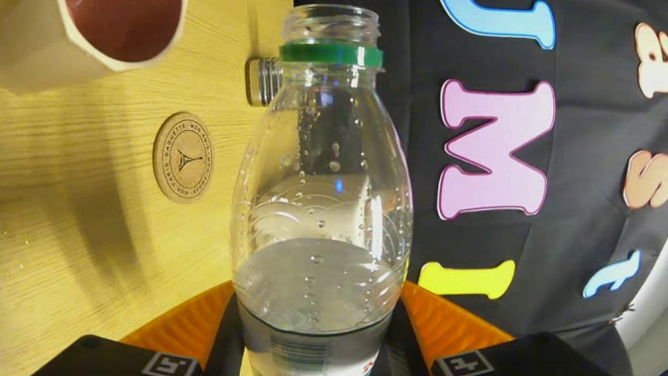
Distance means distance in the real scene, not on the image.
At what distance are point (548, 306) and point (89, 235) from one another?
1.107 meters

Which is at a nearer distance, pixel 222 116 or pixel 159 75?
pixel 159 75

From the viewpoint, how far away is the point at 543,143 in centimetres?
63.2

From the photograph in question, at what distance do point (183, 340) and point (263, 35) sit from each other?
513 mm

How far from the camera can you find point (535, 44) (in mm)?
554

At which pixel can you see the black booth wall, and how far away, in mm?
[568,104], 591 mm

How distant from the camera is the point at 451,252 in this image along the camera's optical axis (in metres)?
0.763

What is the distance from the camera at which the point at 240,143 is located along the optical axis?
1.348 ft

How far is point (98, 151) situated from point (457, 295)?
0.879 meters

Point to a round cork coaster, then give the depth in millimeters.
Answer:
[183,157], 297 millimeters

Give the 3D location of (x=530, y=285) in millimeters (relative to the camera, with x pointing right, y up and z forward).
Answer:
(557, -337, 768)

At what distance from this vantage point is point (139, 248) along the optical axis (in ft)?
0.784

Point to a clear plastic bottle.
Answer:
(322, 193)

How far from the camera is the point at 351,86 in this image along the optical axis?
8.9cm

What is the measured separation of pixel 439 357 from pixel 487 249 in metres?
0.761

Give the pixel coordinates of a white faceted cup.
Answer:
(92,10)

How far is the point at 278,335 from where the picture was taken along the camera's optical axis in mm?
100

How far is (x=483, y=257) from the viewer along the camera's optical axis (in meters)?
0.755

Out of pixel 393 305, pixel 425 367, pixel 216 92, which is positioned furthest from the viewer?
pixel 216 92

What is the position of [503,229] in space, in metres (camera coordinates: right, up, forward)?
(0.417, -0.130, 0.721)

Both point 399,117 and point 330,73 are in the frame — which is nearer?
point 330,73
